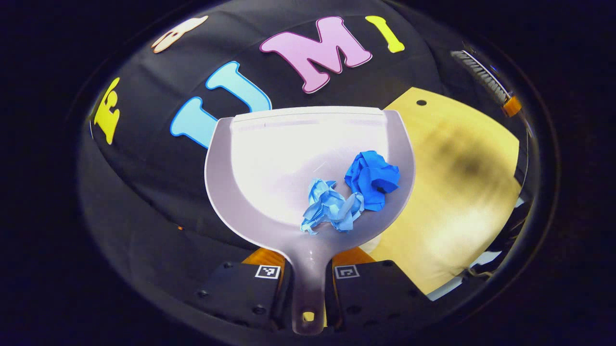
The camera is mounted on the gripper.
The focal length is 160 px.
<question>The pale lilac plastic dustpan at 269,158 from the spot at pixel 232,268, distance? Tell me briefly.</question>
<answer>~0.103 m</answer>
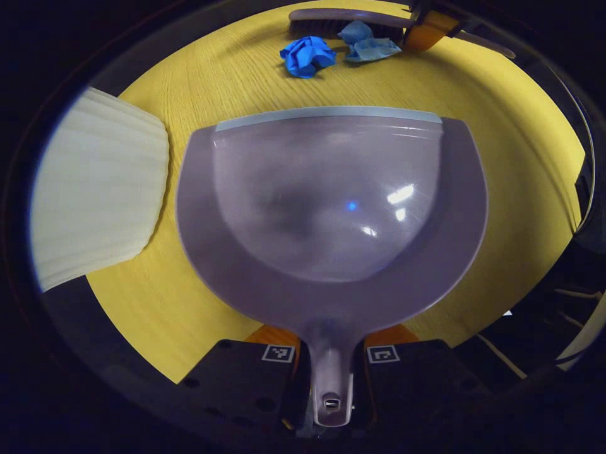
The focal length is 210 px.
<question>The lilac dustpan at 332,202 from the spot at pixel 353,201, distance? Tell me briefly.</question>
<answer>~0.014 m</answer>
